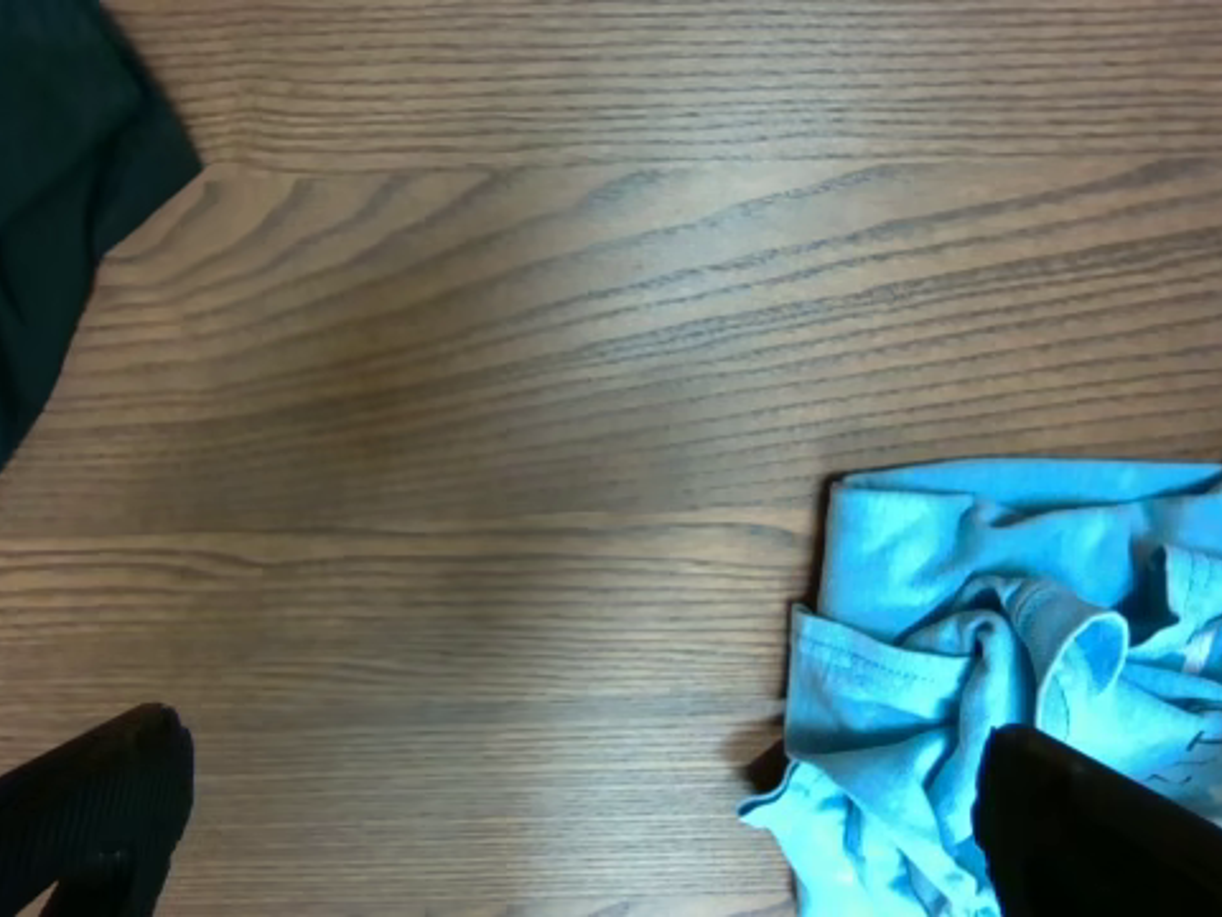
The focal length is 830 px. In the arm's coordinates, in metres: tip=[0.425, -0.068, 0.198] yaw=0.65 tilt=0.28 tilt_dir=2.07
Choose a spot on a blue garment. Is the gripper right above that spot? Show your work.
Blue garment: pixel (1139, 607)
Where the gripper would land: (565, 450)
Error right in the image ≈ 0.195 m
Error up in the image ≈ -0.049 m
Image right, in the arm's axes = (cos(yaw), sin(yaw)) = (cos(0.65), sin(0.65)) = (0.796, 0.605)
Image up, in the arm's axes = (-sin(yaw), cos(yaw)) = (-0.605, 0.796)
Move = error right × image right + error up × image up = 0.195 × (0.796, 0.605) + (-0.049) × (-0.605, 0.796) = (0.185, 0.079) m
Goal = tip + move = (0.425, -0.068) + (0.185, 0.079) = (0.610, 0.011) m
Distance to move = √(0.185² + 0.079²) = 0.201 m
Lined up (within 0.02 m)? 0.201 ≥ 0.02, so no
